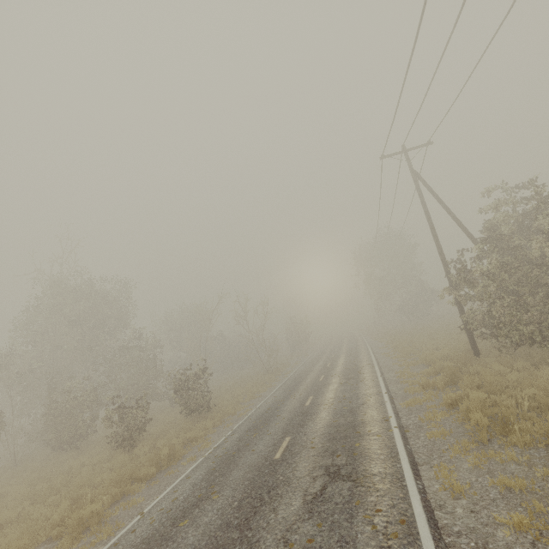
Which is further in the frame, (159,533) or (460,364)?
(460,364)

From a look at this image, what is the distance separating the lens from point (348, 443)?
814 centimetres

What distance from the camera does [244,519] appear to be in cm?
595

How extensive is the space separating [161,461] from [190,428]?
405 cm

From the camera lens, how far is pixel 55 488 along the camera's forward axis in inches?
441

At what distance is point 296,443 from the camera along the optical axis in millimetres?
9164

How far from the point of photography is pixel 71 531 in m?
7.79

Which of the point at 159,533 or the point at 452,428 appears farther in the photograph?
the point at 452,428

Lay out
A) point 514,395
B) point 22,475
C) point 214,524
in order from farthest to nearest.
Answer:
point 22,475 → point 514,395 → point 214,524

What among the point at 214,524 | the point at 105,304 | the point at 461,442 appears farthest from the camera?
the point at 105,304

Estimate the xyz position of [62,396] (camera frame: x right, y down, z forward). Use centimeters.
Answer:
(-1623, 934, 2098)

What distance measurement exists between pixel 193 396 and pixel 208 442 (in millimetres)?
5860

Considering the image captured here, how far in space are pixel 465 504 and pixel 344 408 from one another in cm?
644

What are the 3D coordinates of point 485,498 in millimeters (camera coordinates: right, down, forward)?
(3867, 4102, 5020)

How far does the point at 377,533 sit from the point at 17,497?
1531 centimetres

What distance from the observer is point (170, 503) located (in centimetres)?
771

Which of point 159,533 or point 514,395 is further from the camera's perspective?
point 514,395

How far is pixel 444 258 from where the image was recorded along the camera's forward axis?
14.6m

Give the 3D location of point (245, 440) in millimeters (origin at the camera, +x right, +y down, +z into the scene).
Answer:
(-1144, 6609, 10930)

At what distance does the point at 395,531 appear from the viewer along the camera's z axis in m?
4.64

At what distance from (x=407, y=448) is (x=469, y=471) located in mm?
1576

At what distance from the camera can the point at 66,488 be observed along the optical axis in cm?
1192

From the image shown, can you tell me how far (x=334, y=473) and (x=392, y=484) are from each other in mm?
1450
